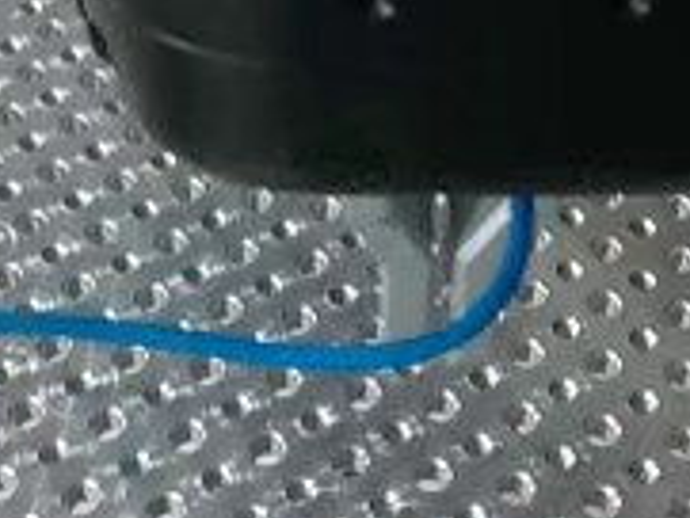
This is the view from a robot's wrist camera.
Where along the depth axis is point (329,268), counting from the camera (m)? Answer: Approximately 0.31 m.
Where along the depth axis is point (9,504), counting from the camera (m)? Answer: Approximately 0.27 m.
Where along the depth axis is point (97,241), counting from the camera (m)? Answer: Approximately 0.32 m.
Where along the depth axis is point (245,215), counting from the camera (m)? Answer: Approximately 0.32 m.
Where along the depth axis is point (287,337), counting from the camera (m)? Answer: Approximately 0.29 m.
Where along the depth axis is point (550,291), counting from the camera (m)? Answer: Approximately 0.31 m.
